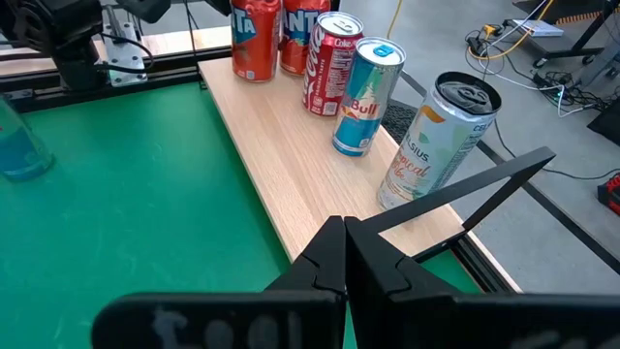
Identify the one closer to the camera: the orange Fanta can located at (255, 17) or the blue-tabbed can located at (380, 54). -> blue-tabbed can
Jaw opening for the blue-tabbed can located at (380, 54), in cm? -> 4.7
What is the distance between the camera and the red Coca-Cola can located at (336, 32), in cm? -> 35.8
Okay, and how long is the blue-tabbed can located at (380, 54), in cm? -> 13.9
